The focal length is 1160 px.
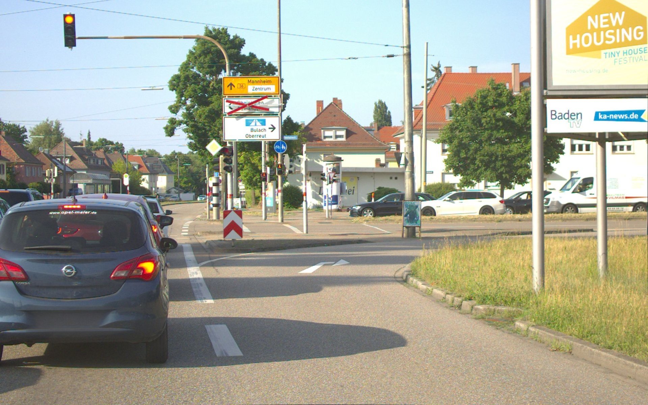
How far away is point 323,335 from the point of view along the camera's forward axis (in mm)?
12754

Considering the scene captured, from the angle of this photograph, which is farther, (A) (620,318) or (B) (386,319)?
(B) (386,319)

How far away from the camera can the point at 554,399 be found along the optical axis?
8.98 m

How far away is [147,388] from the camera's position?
30.3 feet

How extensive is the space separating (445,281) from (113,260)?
378 inches

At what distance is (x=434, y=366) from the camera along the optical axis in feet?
34.9

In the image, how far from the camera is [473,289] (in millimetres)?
16796

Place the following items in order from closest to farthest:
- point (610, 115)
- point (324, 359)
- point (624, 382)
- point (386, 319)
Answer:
point (624, 382) < point (324, 359) < point (386, 319) < point (610, 115)

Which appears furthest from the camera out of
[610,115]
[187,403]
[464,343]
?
[610,115]

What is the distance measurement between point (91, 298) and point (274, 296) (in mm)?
7762

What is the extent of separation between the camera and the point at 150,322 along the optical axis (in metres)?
9.81

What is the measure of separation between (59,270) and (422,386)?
320cm

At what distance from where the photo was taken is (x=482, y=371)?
10.3 meters

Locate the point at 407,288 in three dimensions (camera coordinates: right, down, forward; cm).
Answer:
(142, 149, 1924)

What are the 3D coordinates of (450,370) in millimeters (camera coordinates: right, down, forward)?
(1149, 1533, 10370)

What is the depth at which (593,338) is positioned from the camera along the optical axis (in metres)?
11.7

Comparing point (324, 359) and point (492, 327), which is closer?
point (324, 359)

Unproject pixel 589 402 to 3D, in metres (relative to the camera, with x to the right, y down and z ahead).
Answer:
(2.05, 1.56, 8.87)

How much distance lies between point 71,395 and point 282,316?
6.05 metres

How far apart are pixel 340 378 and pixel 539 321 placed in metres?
4.12

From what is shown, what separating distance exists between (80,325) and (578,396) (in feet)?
13.6

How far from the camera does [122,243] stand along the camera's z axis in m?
9.84

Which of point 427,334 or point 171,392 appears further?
point 427,334
